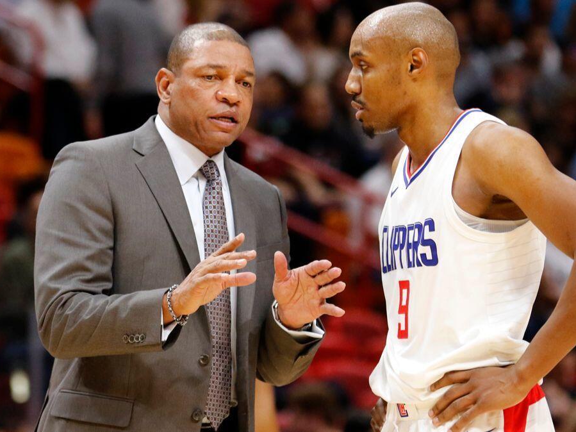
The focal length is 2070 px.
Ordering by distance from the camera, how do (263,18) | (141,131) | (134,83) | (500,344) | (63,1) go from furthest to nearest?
(263,18)
(63,1)
(134,83)
(141,131)
(500,344)

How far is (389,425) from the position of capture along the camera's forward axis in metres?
7.21

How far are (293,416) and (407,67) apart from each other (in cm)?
587

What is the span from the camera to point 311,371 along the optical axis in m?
16.5

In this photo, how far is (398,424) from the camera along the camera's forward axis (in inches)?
279

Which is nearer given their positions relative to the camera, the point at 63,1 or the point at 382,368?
the point at 382,368

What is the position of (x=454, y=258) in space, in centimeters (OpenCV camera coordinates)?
(53, 14, 665)

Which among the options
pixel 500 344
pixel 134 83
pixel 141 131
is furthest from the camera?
pixel 134 83

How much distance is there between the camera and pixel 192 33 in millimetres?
7830

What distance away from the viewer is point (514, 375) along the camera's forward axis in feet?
20.9

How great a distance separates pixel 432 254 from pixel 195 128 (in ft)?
4.38

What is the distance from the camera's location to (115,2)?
17020mm

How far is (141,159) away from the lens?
761 cm

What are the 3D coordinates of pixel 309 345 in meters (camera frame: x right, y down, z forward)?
(0.08, 0.49, 7.87)

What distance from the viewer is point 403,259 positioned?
23.0 ft

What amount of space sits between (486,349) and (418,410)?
397mm

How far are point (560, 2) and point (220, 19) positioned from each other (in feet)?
25.2

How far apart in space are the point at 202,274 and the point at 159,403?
815 millimetres

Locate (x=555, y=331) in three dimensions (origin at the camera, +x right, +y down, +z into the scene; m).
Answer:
(0.81, 0.35, 6.29)

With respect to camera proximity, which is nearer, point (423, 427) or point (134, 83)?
point (423, 427)

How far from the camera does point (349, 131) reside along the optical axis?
21056 mm

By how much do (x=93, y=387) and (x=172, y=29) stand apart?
44.9 ft

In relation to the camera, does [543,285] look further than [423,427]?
Yes
